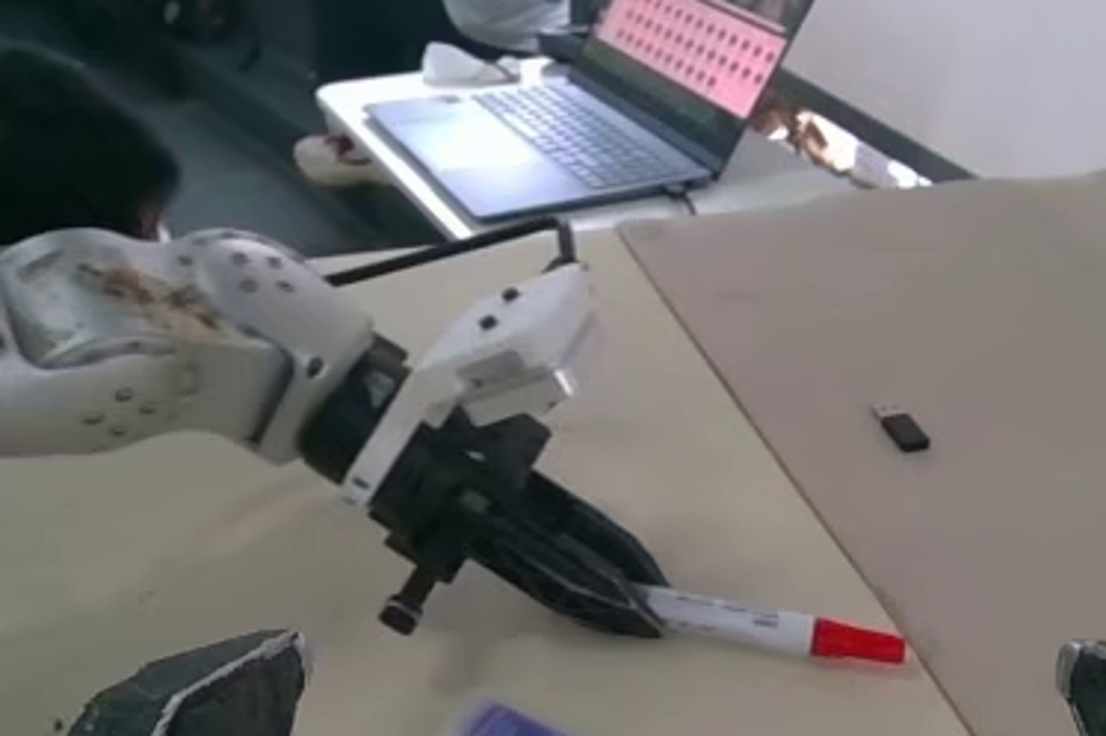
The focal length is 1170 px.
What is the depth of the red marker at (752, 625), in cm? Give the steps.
Actual size ≈ 8.7 cm
Endpoints: (649, 605), (905, 655)
Size in pixels = √((905 − 649)² + (655 − 605)²) = 261 px
Depth = focal length × actual size ÷ size in pixels = 1170 × 8.7 ÷ 261 = 39.0 cm
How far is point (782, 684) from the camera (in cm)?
39.0
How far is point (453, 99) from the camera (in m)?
1.178
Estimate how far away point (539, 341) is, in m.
0.344
